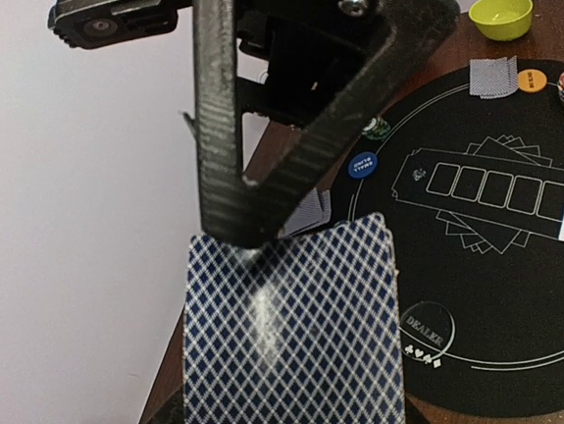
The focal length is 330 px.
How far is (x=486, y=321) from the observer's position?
0.260 m

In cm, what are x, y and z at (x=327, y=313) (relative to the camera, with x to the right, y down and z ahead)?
(1.1, 2.5, 7.9)

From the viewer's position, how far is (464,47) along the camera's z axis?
466 millimetres

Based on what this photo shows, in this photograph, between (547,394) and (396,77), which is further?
(547,394)

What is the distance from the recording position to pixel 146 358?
54.7cm

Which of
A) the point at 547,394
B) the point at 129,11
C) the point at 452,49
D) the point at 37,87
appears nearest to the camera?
the point at 129,11

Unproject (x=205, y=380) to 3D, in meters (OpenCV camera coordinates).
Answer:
(-0.020, 0.043, 0.075)

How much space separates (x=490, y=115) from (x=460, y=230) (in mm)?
176

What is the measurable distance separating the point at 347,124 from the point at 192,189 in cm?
59.5

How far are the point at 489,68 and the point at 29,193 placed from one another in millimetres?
744

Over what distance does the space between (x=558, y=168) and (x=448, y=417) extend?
0.286m

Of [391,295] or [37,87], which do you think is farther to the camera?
[37,87]

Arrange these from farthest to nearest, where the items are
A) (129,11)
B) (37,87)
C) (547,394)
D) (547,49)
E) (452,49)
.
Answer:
1. (452,49)
2. (37,87)
3. (547,49)
4. (547,394)
5. (129,11)

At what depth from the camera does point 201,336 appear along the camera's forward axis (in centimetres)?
8.1

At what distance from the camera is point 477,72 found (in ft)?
1.349

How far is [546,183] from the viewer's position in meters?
0.279

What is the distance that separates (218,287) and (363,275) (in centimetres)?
3.9

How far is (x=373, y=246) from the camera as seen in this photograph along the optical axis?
0.084m

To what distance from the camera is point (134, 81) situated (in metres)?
0.550

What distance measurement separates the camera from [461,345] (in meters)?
0.263

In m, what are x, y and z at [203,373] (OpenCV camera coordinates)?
(-0.020, 0.041, 0.076)

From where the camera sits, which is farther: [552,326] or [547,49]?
[547,49]

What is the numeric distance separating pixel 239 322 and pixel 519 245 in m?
0.315
